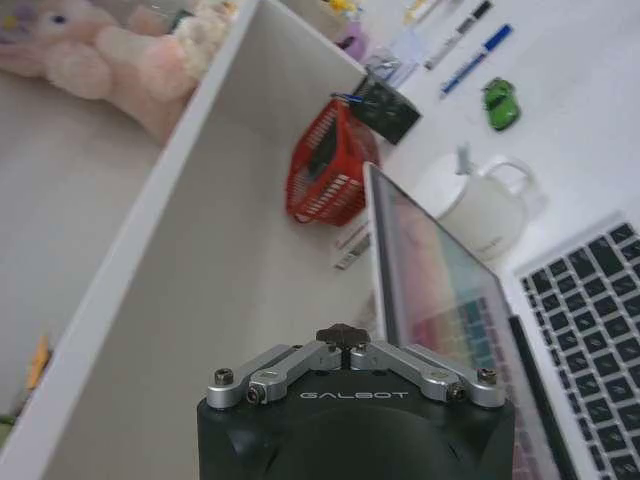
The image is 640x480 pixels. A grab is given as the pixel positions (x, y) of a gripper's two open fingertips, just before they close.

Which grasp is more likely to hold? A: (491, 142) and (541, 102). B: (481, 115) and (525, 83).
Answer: B

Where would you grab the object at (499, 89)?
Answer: [[482, 121], [525, 90]]

